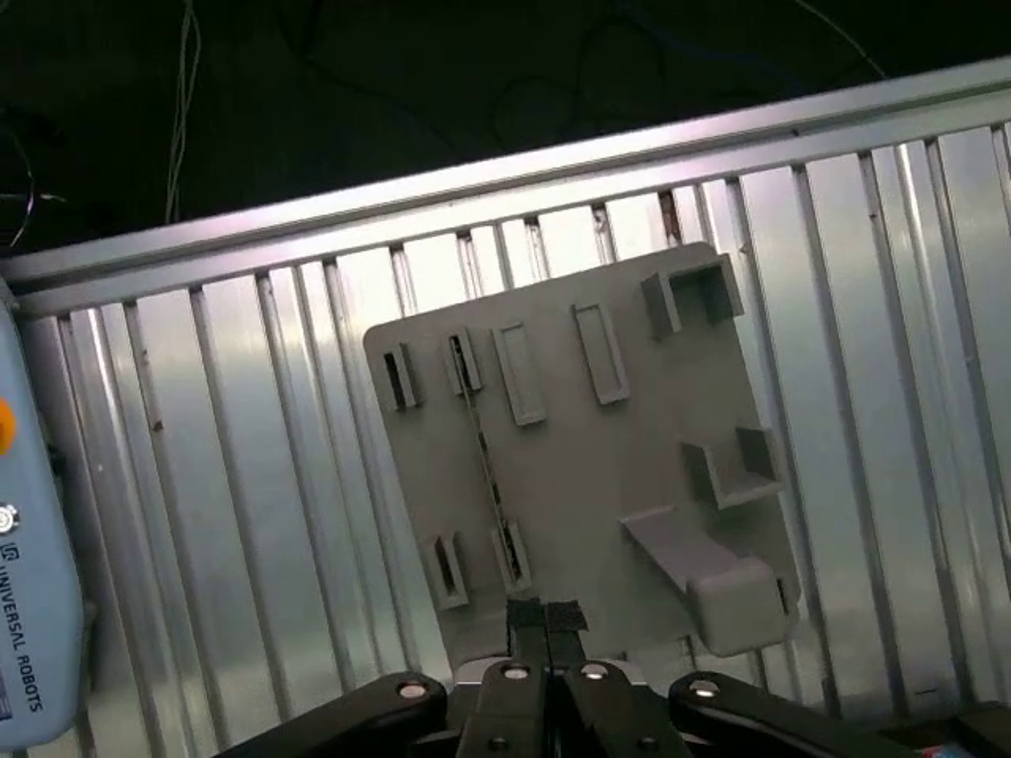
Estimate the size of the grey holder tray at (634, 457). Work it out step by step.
Real span ~ 22.0 cm
Edges: (542, 282), (637, 652)
Apparent span = sqrt((637 - 542)**2 + (652 - 282)**2) = 382 px
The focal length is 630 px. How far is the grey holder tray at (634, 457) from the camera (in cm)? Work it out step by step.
Depth = focal length * real span / apparent span = 630 * 22.0 / 382 = 36.3 cm
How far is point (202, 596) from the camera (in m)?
0.365
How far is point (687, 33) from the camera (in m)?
1.156
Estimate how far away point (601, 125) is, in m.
1.156
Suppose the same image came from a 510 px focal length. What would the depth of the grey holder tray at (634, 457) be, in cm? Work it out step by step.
Depth = focal length * real span / apparent span = 510 * 22.0 / 382 = 29.4 cm
